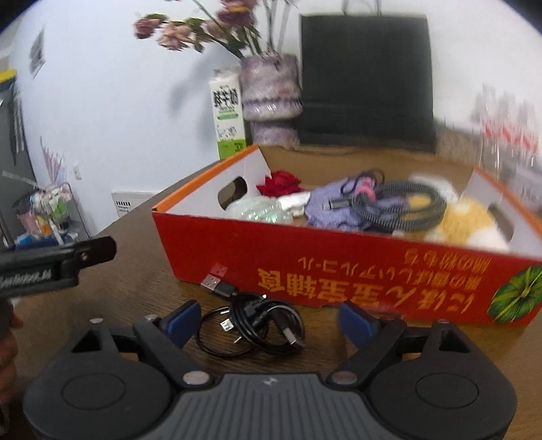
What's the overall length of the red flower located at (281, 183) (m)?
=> 0.055 meters.
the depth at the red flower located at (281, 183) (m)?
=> 0.307 meters.
